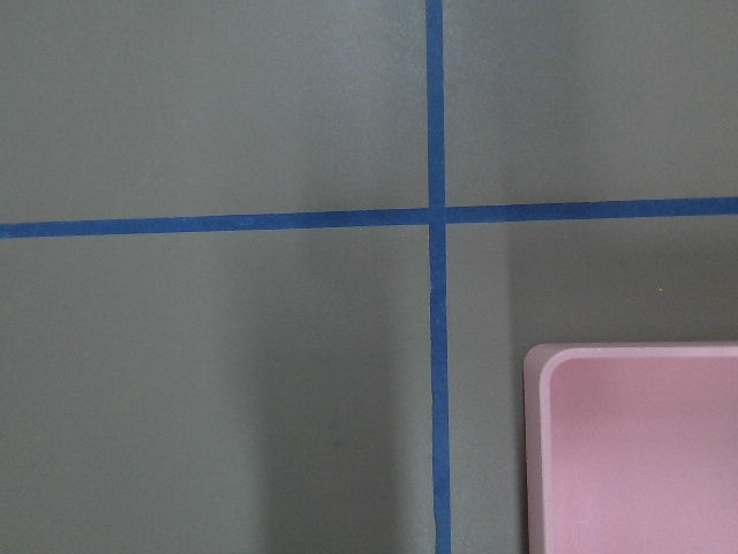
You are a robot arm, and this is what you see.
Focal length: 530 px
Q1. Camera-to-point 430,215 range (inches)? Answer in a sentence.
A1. Point 430,215 sits about 12.8 inches away.

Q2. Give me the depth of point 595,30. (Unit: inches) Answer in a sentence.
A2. The depth is 12.4 inches.

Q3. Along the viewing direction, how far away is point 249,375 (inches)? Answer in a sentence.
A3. It's roughly 13.3 inches from the lens.

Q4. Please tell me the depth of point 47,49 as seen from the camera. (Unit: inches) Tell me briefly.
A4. Around 14.2 inches.

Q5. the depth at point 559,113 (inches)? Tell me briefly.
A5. Maybe 12.5 inches.

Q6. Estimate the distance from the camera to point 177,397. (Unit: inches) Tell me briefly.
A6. About 13.5 inches.

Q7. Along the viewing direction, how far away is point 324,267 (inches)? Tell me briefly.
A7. Depth: 13.1 inches.

